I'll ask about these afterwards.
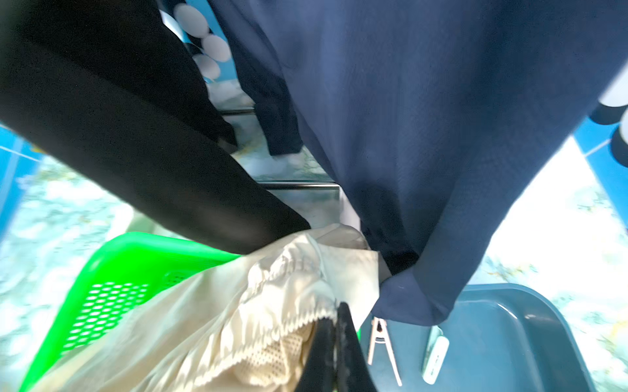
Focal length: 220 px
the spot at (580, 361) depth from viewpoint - 220 mm.
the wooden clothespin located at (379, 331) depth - 299 mm.
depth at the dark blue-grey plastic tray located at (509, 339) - 286 mm.
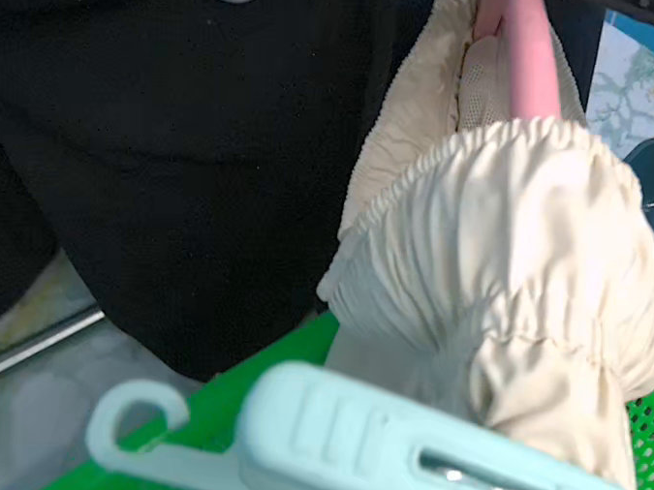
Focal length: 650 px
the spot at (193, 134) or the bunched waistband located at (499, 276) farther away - The spot at (193, 134).
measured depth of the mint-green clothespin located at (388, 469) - 84 mm.
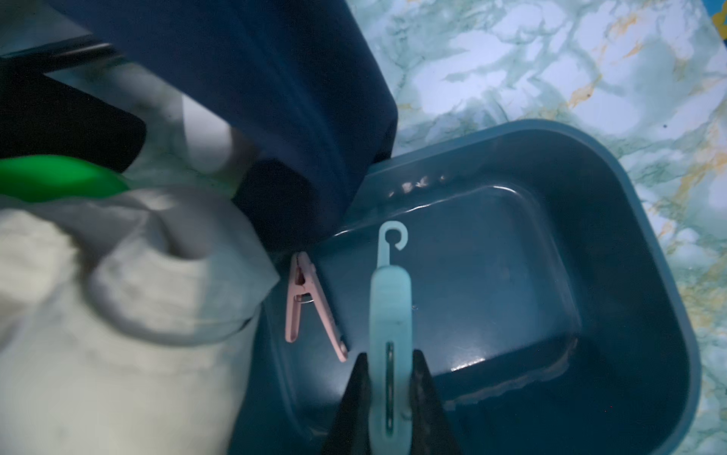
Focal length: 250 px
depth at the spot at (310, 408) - 188 mm.
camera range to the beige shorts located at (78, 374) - 73 mm.
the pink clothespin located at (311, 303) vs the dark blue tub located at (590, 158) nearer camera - The dark blue tub.
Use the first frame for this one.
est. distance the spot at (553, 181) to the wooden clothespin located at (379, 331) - 363 mm.
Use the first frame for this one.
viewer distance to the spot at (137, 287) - 347 mm.
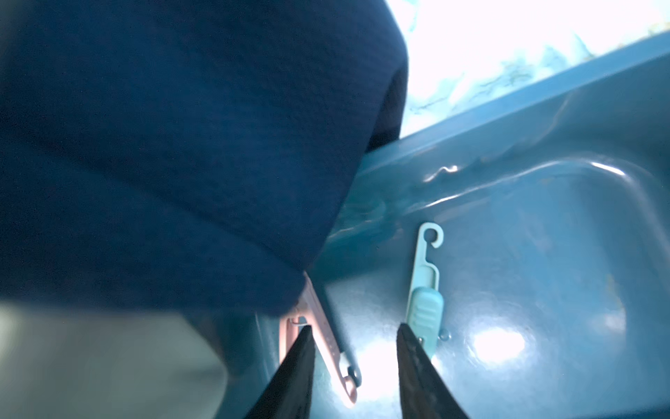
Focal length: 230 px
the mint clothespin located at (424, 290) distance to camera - 111 mm.
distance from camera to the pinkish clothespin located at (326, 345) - 121 mm.
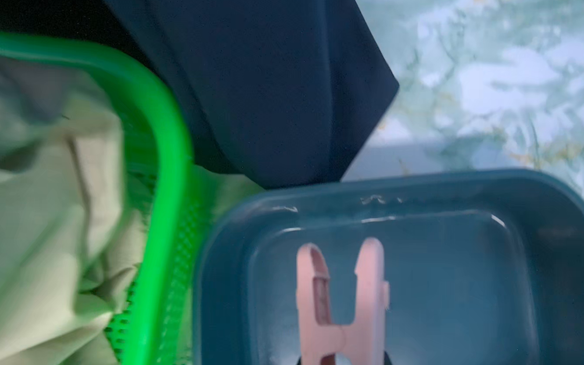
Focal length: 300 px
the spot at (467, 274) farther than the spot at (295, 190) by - 32 mm.
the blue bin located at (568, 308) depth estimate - 179 mm.
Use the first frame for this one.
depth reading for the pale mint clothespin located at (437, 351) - 267 mm.
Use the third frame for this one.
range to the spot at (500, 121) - 212 mm.
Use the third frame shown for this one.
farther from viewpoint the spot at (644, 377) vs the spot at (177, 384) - The spot at (644, 377).
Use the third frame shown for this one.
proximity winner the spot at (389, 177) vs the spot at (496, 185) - The spot at (389, 177).
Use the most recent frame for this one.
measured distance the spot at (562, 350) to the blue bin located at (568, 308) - 32 mm.
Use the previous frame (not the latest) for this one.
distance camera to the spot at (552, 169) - 116 mm.
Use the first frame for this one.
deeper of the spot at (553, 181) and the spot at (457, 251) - The spot at (553, 181).
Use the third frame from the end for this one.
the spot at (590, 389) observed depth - 162 mm.
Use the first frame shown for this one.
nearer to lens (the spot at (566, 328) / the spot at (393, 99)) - The spot at (393, 99).
